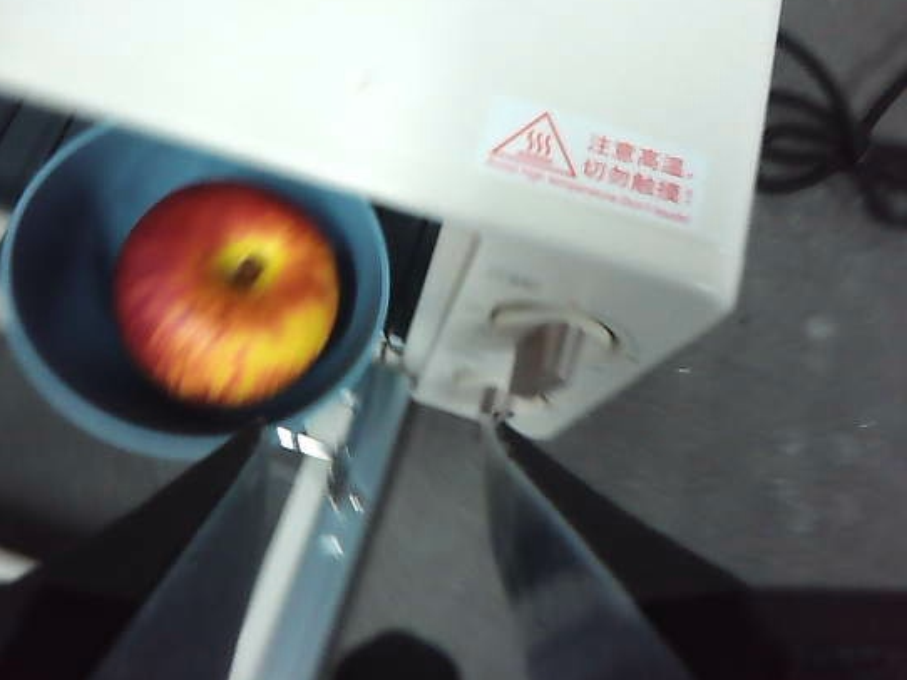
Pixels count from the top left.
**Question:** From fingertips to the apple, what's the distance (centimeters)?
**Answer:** 10.9 centimeters

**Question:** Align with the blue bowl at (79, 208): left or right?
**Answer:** left

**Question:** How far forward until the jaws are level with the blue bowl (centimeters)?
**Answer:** 13.6 centimeters

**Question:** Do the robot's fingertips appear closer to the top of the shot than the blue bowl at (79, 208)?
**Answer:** no

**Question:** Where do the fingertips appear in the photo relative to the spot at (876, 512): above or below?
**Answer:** above

